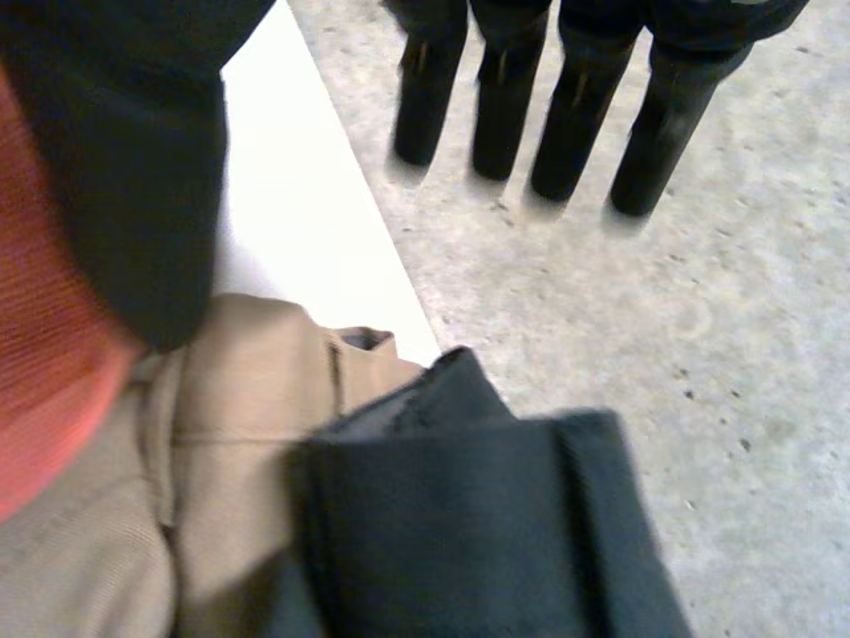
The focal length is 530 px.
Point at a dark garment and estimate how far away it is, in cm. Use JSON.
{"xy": [458, 519], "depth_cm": 9.7}
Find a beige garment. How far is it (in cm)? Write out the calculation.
Pixel: (183, 457)
Edge pixels: (102, 427), (287, 543)
Size in the image = √((287 − 102)² + (543 − 427)²) = 218 px
Actual size ≈ 5.4 cm
Distance from the camera = focal length × actual size ÷ size in the image = 530 × 5.4 ÷ 218 = 13.1 cm
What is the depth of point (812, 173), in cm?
42.4
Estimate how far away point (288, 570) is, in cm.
11.6
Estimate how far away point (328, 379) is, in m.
0.16
